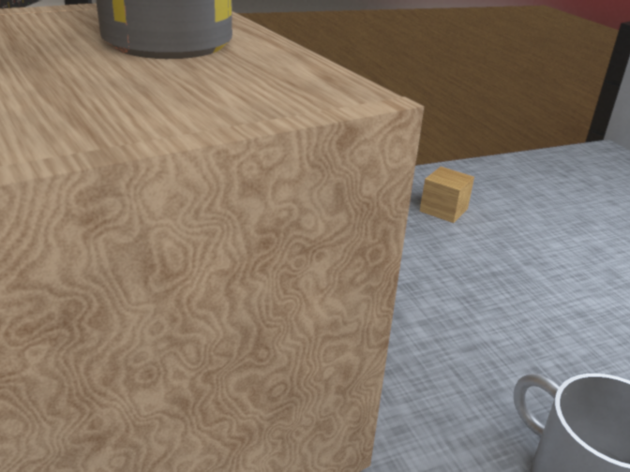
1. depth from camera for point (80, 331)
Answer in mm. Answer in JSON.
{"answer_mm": 287}
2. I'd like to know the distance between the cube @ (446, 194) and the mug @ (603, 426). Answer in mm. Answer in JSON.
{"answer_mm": 380}
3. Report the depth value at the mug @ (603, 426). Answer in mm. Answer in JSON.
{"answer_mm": 504}
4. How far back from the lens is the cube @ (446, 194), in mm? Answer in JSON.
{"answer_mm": 814}
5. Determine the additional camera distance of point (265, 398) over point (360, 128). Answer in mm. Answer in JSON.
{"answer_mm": 62}
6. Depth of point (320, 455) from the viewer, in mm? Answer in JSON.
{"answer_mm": 445}
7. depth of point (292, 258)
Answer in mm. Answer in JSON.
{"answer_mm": 337}
